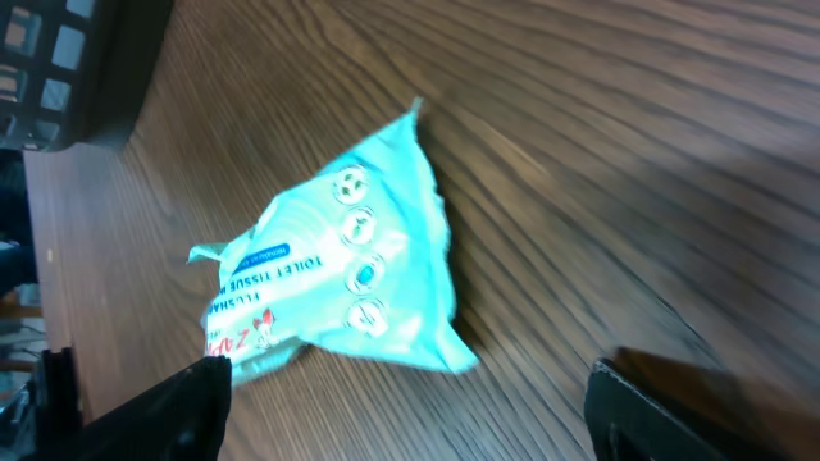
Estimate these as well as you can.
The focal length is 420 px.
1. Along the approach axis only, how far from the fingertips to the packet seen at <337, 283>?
4.3 cm
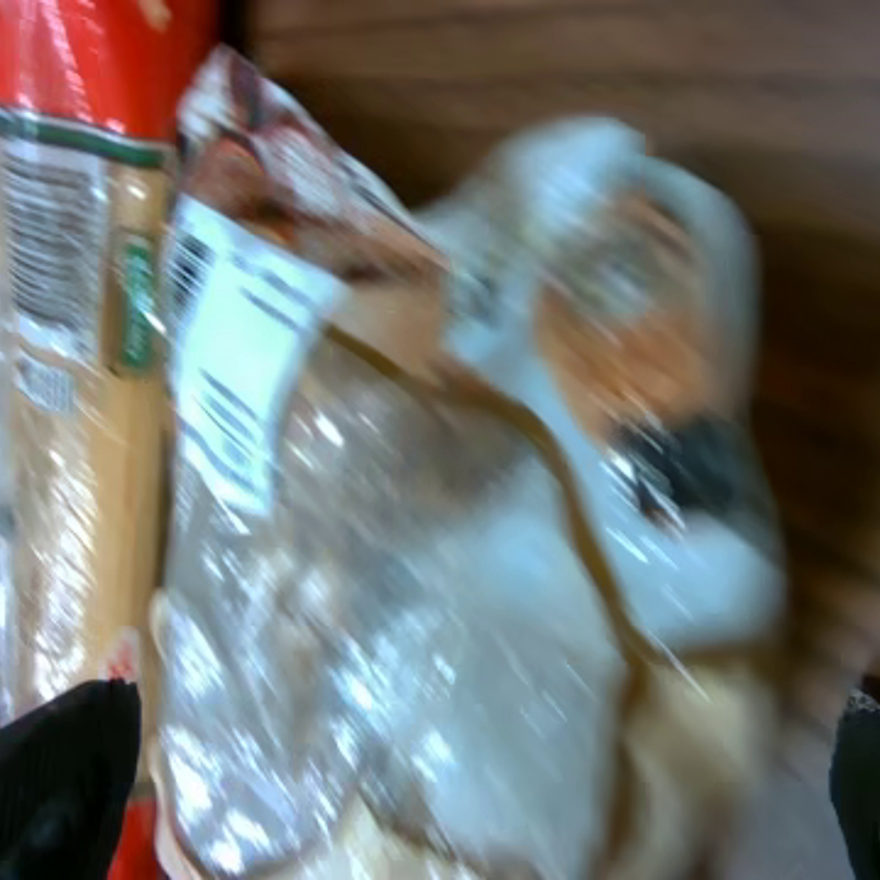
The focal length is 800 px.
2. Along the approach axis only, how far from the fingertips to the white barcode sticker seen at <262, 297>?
4.7 cm
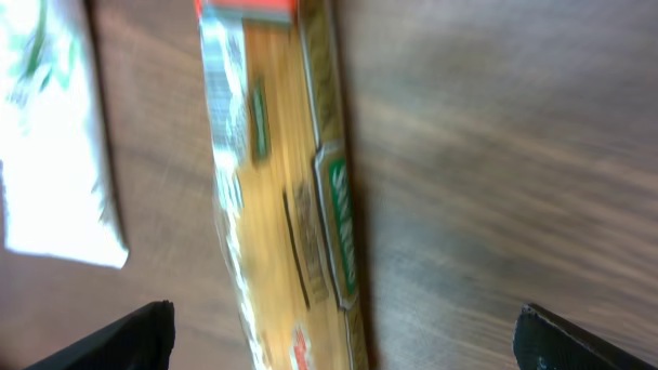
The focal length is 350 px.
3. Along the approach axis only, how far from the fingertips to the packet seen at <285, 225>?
5.2 cm
